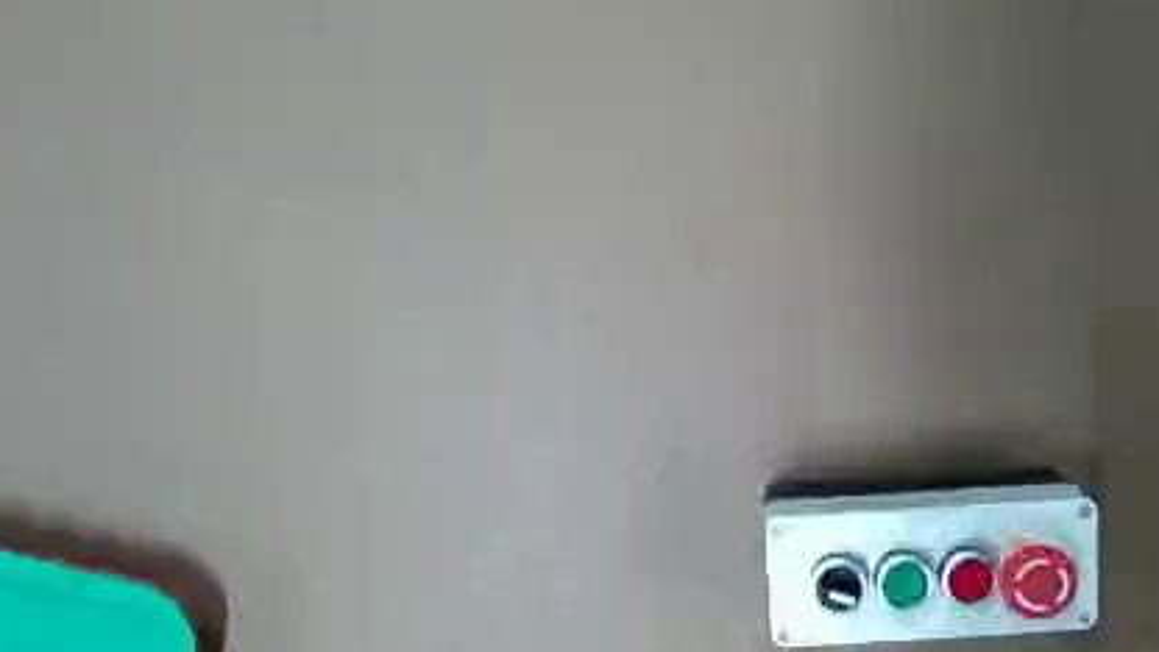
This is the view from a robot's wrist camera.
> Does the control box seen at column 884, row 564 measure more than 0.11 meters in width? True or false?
False.
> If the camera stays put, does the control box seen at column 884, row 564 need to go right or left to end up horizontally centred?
left
